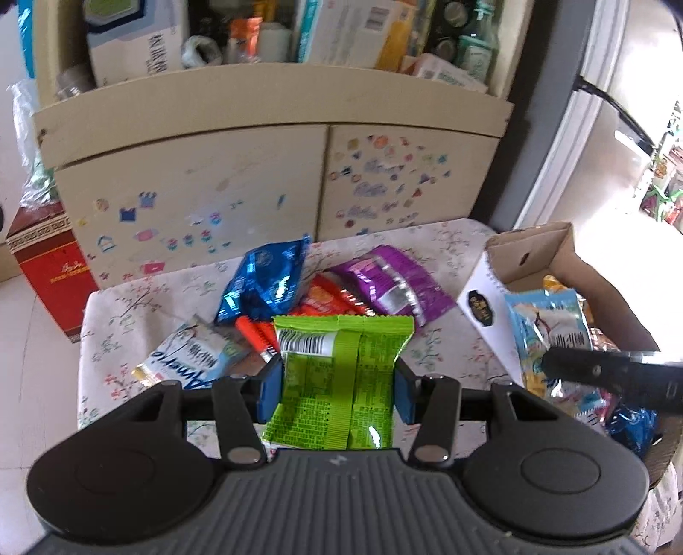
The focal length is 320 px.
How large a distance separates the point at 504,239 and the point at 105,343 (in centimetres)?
40.0

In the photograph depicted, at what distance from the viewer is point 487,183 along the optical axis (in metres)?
0.502

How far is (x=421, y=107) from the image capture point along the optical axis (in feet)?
0.975

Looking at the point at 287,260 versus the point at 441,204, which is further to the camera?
the point at 441,204

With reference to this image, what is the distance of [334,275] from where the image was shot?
31.3cm

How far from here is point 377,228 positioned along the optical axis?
0.406 meters

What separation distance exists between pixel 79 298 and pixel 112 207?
1.178 ft

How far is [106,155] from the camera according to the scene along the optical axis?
19.8 cm

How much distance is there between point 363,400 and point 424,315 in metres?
0.189

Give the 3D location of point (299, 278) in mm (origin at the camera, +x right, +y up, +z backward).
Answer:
(-33, 6, -272)

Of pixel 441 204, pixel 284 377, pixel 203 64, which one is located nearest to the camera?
pixel 284 377

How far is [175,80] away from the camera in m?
0.186

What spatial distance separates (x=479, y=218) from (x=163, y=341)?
0.542 metres

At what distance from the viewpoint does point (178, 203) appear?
0.872 feet

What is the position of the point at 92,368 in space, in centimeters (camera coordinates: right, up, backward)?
(-22.3, -7.5, -21.9)

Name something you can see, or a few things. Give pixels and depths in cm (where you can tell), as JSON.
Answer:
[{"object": "green snack packet", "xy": [342, 363], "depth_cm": 13.6}, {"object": "red carton", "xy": [51, 265]}, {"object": "floral tablecloth", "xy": [128, 308], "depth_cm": 27.1}, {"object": "blue packet", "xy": [265, 282], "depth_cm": 25.9}]

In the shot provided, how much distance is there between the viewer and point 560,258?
1.181ft

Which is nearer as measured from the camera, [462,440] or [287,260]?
[462,440]
